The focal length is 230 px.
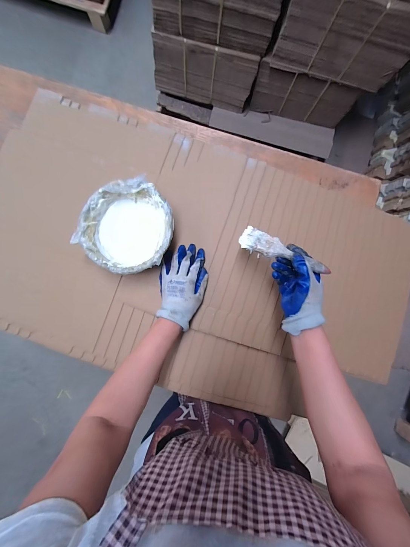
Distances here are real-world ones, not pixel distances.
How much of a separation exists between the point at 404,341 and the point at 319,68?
161.3 centimetres

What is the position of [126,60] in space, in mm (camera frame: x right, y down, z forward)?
(-501, -1358, 1457)

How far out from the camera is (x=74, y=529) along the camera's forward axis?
204mm

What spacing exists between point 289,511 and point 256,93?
1.554m

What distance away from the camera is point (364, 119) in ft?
4.972

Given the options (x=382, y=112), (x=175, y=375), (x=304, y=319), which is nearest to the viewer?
(x=304, y=319)

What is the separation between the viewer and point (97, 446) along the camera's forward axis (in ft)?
0.991

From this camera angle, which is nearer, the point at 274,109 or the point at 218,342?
the point at 218,342

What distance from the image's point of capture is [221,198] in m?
0.549

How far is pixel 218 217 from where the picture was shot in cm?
54.6

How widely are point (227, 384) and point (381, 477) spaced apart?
1.008ft

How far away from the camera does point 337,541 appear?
0.612 feet

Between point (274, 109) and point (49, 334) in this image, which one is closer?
point (49, 334)

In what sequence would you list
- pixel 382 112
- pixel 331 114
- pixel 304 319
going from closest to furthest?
pixel 304 319, pixel 331 114, pixel 382 112

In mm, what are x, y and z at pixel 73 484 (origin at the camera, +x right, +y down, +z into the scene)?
(-151, 241, 261)

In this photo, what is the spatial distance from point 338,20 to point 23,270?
4.388ft

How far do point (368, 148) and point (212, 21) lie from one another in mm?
1139

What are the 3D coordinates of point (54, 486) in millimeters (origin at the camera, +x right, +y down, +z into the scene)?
(-167, 237, 254)

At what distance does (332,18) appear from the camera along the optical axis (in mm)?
837

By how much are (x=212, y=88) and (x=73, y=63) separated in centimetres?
94.0

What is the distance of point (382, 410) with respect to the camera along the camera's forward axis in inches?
56.01

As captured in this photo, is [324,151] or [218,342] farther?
[324,151]

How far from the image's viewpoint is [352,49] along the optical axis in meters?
0.909
